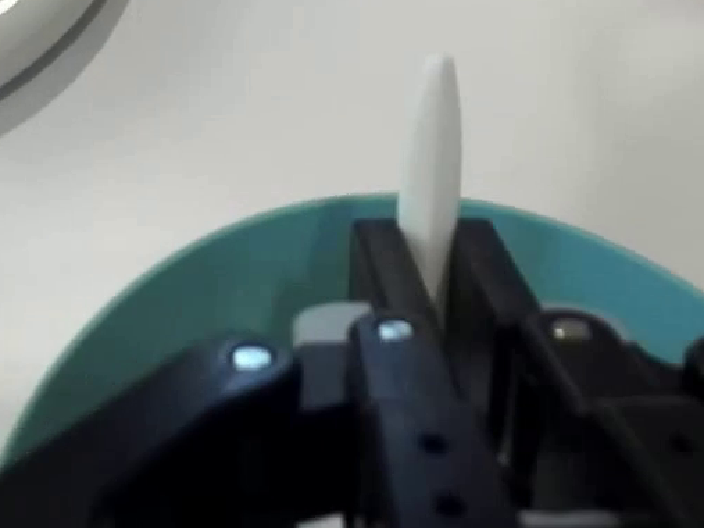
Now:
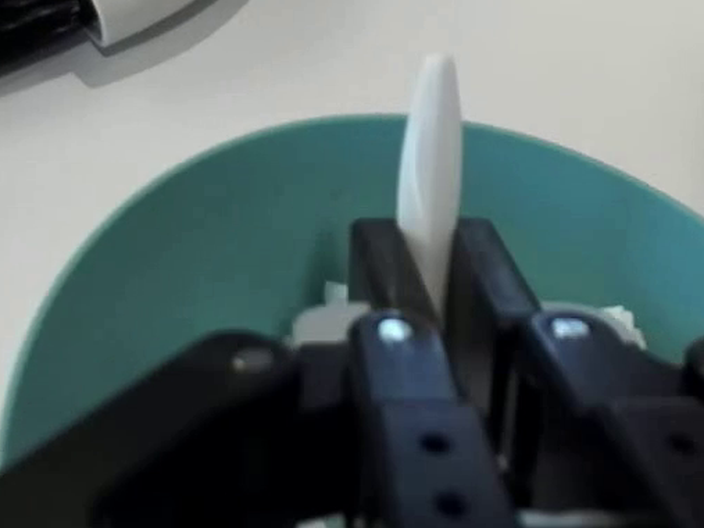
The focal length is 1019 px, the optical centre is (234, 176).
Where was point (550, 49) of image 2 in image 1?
[434, 52]
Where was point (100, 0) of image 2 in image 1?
out of view
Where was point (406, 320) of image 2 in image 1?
on the gripper
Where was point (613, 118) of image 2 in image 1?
[506, 123]
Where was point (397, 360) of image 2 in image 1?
on the gripper
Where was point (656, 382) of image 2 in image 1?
on the gripper
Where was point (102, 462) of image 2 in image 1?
on the gripper
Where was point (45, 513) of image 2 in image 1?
on the gripper
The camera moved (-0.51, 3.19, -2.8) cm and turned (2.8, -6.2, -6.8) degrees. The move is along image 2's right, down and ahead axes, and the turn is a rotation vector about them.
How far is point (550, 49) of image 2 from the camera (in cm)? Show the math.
Match in image 1: (434, 52)
Lens distortion: small
Corrected for the turn = (434, 52) rotated by (-2.8, 6.2, 6.8) degrees = (561, 131)
Disparity in y = 131 - 49 = 82 px
Pixels from centre = 131 - 176 = -45 px
Depth = (focal length * move down - pixels from centre * move ahead) / disparity = (1019 * 3.19 - (-45) * (-2.8)) / 82 = (3250.61 - 126) / 82 = 3124.61 / 82 = 38.1 cm
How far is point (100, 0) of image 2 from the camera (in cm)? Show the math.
Match in image 1: out of view, so can't triangulate
Estimated depth ~ 33.0 cm
